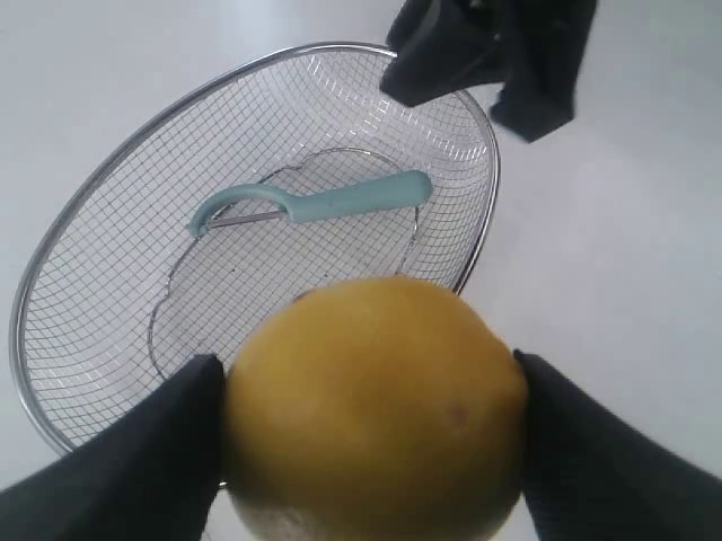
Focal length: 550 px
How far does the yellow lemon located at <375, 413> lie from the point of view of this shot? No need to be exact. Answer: 93 millimeters.
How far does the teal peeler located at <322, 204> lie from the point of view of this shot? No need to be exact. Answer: 372 millimeters.
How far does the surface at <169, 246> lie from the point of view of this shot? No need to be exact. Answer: 354 millimeters.
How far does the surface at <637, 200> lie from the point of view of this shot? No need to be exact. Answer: 388 millimeters.
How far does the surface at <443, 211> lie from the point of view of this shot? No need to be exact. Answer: 356 millimeters.
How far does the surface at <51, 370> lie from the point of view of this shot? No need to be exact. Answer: 292 millimeters.
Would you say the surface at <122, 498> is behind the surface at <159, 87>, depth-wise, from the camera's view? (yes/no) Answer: No.
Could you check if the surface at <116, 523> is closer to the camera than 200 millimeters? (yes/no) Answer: Yes.
